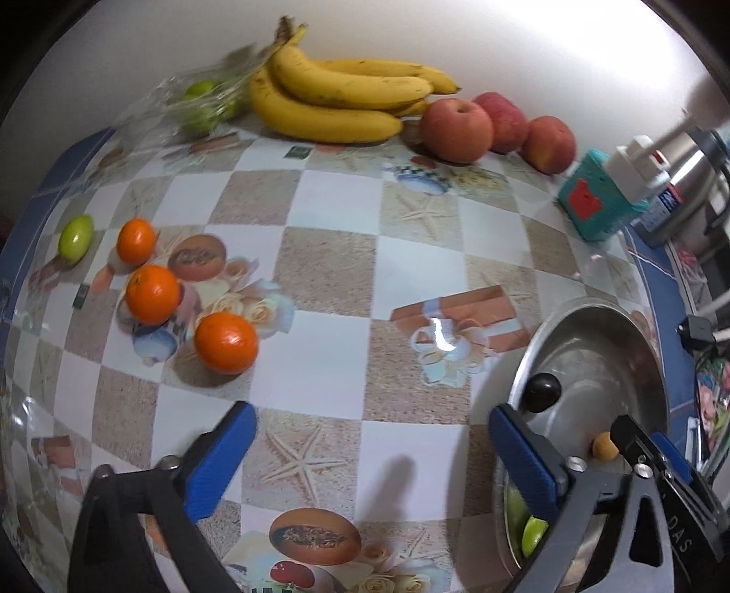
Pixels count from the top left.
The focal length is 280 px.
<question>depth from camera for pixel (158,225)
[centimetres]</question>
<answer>17.7 cm</answer>
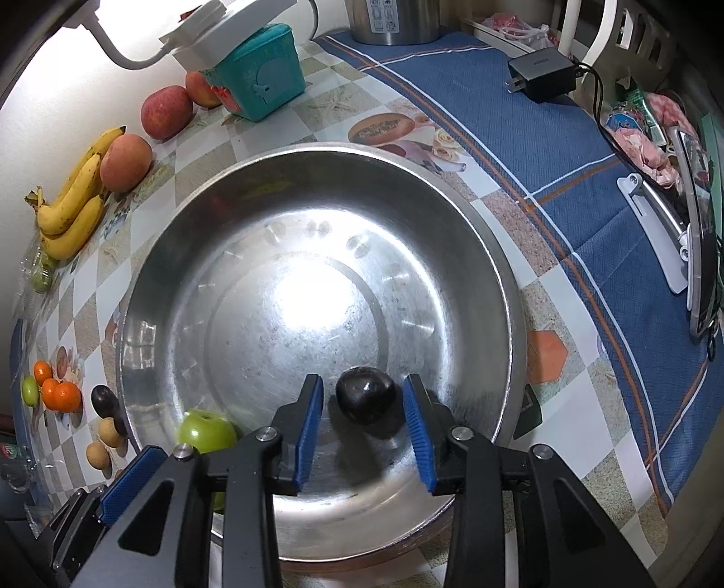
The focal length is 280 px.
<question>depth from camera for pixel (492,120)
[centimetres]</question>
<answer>17.1 cm</answer>
